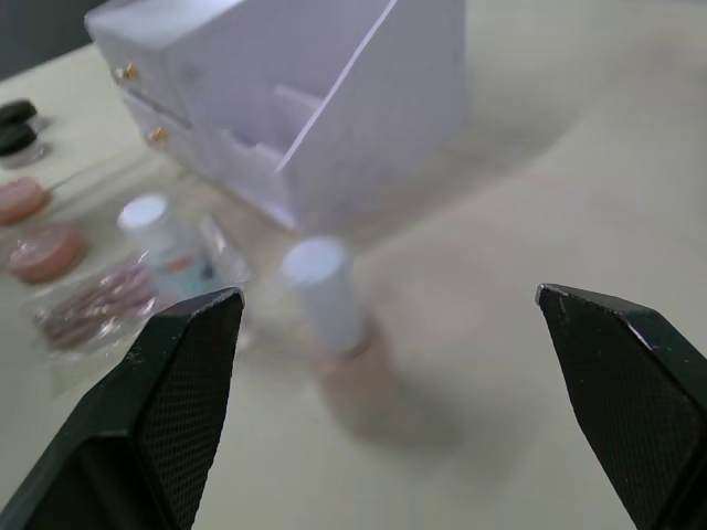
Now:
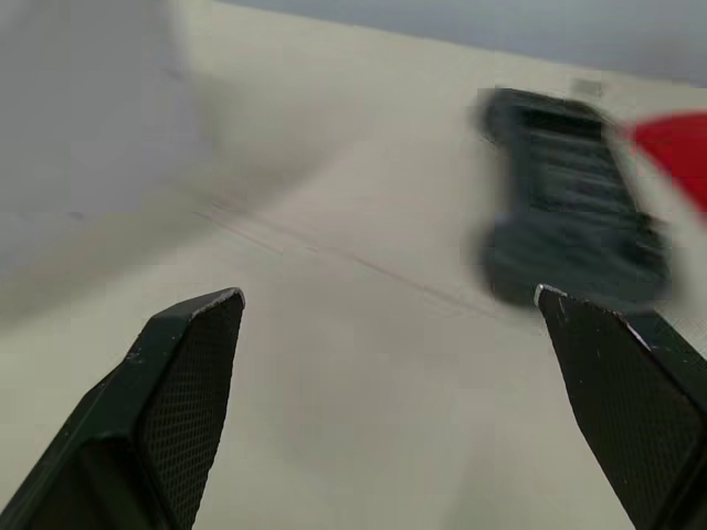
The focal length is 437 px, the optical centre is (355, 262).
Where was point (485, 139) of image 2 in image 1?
out of view
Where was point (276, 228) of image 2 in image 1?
[550, 177]
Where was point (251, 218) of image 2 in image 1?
[526, 170]
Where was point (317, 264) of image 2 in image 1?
[595, 203]
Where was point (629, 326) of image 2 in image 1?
on the gripper
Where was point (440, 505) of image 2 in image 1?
out of view
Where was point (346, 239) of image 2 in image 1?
[613, 185]
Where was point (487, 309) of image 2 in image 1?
out of view
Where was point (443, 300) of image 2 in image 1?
out of view
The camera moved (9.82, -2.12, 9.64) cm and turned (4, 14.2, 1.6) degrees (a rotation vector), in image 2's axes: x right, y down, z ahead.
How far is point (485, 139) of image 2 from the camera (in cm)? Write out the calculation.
In image 1: out of view, so can't triangulate
Depth by eye ≈ 29.7 cm
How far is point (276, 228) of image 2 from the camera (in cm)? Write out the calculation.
In image 1: (550, 177)
Lens distortion: small
Without the rotation = (550, 177) rotated by (-4, -14.2, -1.6) degrees = (428, 210)
Parallax in x = 428 - 276 = 152 px
Pixels from centre = 428 - 355 = 73 px
Depth = (focal length × move right - pixels from centre × move ahead) / parallax = (437 × 9.82 - 73 × 9.64) / 152 = (4291.34 - 703.72) / 152 = 3587.62 / 152 = 23.6 cm
